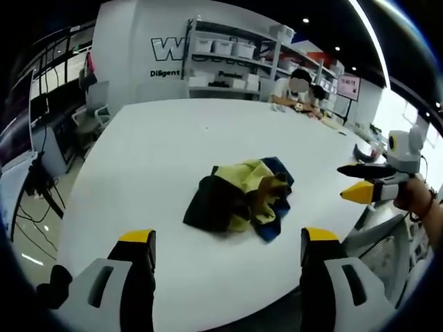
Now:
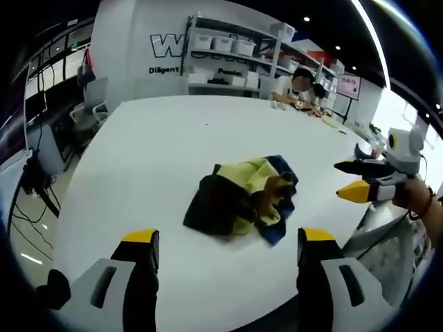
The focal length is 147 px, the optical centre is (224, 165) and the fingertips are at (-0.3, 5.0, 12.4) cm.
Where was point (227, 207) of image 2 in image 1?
[224, 206]
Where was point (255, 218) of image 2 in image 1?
[250, 216]
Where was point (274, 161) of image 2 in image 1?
[270, 162]
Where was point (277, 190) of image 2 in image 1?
[271, 190]
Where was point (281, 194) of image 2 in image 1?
[276, 193]
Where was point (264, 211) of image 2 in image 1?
[259, 210]
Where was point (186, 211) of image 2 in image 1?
[186, 210]
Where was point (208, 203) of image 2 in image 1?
[207, 203]
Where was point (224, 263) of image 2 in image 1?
[221, 259]
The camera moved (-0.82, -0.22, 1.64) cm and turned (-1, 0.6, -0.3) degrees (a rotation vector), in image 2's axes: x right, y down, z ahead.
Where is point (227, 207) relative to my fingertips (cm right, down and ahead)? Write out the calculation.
Match in image 1: (224, 206)
Lens distortion: small
With the camera's turn undone = (224, 206) rotated by (1, -0.6, 0.3) degrees = (222, 203)
Disparity in x = 222 - 227 = -5 px, too small to triangulate
Depth ≈ 21.8 cm
Right of the camera ≈ 0.5 cm
Down from the camera ≈ 6.4 cm
Offset = (right, down, depth) - fingertips = (0.5, 6.4, 21.8) - (-0.3, 5.0, 12.4) = (0.8, 1.4, 9.4) cm
Is that point where the fingertips would close? no
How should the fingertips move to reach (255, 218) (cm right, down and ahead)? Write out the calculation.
Match in image 1: (250, 216)
Lens distortion: small
With the camera's turn undone = (250, 216) rotated by (1, -0.6, 0.3) degrees = (248, 213)
Disparity in x = 248 - 255 = -7 px, too small to triangulate
Depth ≈ 20.3 cm
Right of the camera ≈ 4.6 cm
Down from the camera ≈ 7.7 cm
Offset = (right, down, depth) - fingertips = (4.6, 7.7, 20.3) - (-0.3, 5.0, 12.4) = (4.9, 2.7, 7.9) cm
Is that point where the fingertips would close? no
